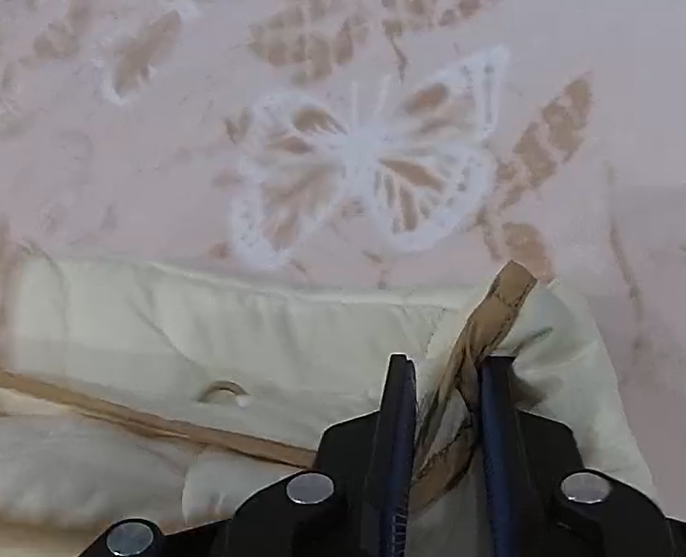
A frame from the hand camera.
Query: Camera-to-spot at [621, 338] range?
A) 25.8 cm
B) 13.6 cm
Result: B
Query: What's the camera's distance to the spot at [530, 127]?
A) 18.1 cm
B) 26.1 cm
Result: A
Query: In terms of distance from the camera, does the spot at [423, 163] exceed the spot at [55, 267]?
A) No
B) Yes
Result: A
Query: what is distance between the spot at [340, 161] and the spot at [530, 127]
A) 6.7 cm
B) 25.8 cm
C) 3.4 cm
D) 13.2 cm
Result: A
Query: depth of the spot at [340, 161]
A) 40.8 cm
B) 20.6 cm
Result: B
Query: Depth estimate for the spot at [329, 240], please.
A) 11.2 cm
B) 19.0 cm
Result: B
